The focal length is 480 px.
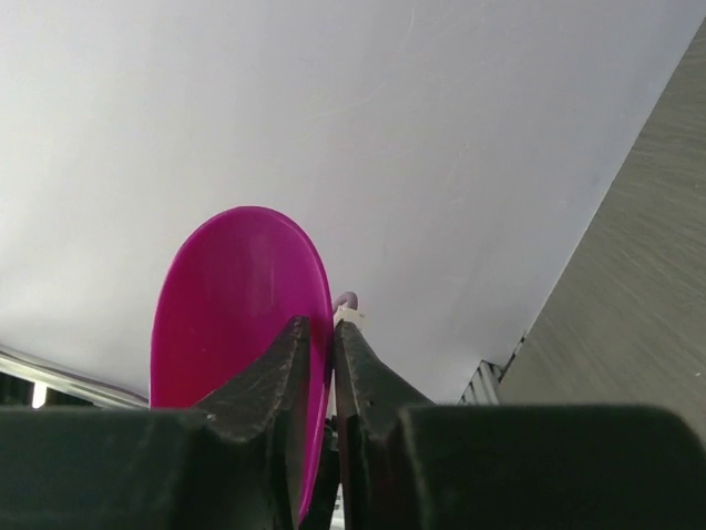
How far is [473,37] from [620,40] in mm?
181

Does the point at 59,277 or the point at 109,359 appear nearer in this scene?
the point at 59,277

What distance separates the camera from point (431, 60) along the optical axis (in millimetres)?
630

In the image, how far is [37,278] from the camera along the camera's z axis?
77.8 centimetres

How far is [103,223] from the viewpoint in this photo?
0.74 m

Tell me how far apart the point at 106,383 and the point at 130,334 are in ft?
0.40

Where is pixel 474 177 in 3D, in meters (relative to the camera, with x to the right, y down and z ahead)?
(0.171, -0.122, 0.685)

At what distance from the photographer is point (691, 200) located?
1.488ft

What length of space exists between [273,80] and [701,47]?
490mm

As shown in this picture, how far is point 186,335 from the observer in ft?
0.51

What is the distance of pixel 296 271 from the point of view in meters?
0.14

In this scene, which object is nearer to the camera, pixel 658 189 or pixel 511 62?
pixel 658 189

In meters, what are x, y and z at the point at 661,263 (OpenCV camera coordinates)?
(0.290, -0.001, 0.463)

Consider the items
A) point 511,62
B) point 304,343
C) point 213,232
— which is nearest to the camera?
point 304,343

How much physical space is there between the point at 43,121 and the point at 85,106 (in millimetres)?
73

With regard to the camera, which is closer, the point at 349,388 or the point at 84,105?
the point at 349,388

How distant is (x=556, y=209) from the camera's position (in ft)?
2.29

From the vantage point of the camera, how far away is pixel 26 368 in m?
0.83

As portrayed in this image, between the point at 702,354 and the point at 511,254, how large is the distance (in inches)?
13.96

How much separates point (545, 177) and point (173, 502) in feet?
2.37

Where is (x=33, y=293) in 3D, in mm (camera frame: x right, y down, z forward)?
(-547, 48, 789)

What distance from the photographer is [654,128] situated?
550 millimetres

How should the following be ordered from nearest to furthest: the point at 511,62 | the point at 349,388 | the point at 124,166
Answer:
1. the point at 349,388
2. the point at 511,62
3. the point at 124,166
